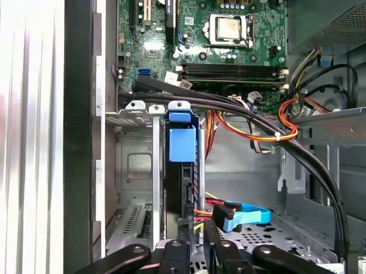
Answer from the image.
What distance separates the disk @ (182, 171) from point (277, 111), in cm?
18.7
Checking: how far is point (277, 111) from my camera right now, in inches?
11.9
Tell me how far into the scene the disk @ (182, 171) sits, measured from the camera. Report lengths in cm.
18.3
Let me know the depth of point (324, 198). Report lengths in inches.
12.5
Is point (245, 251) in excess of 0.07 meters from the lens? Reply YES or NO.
YES
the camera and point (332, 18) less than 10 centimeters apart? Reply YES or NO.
NO
